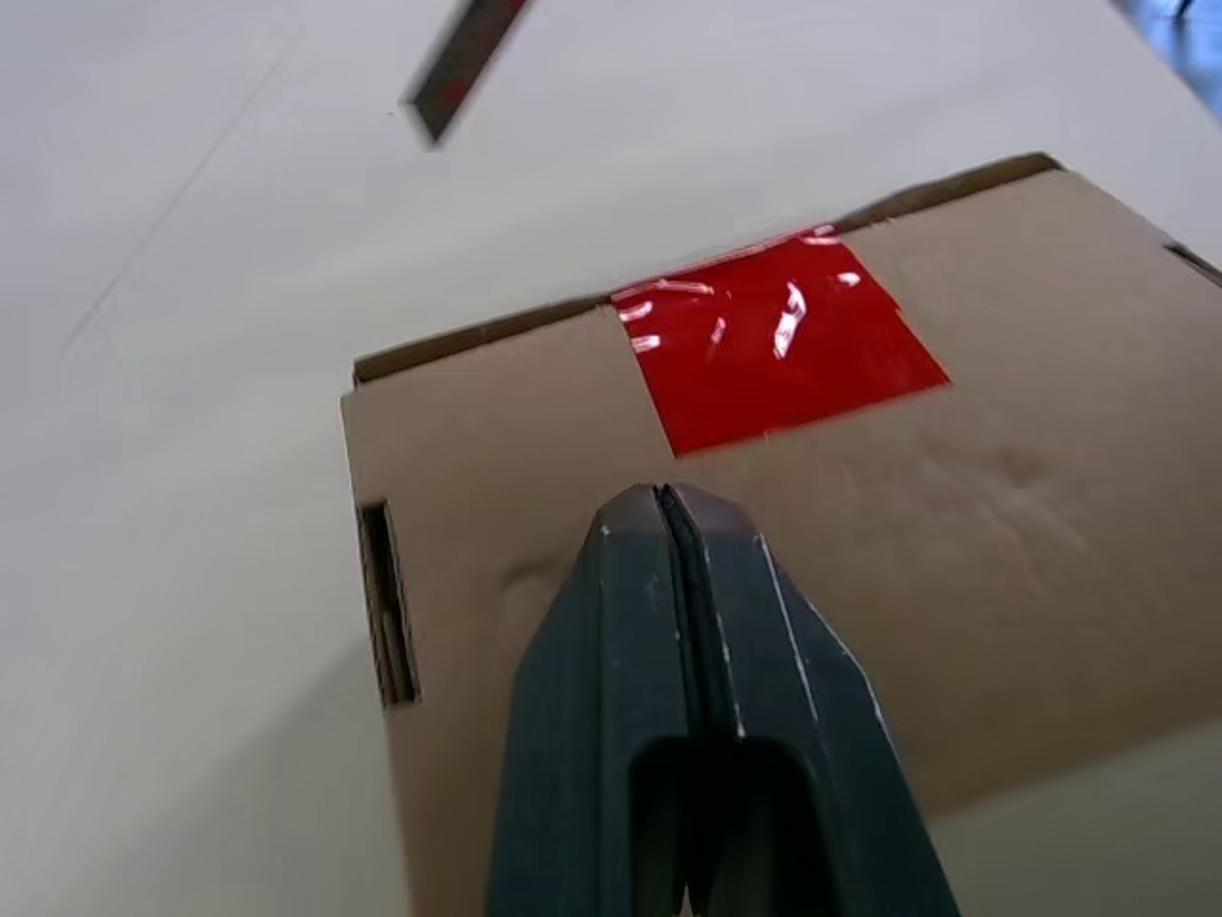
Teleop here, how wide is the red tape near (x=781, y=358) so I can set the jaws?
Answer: 4.4 centimetres
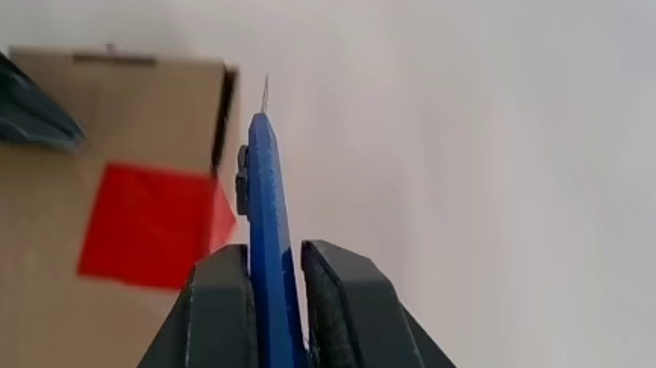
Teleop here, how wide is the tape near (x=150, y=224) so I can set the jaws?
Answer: 4.3 centimetres
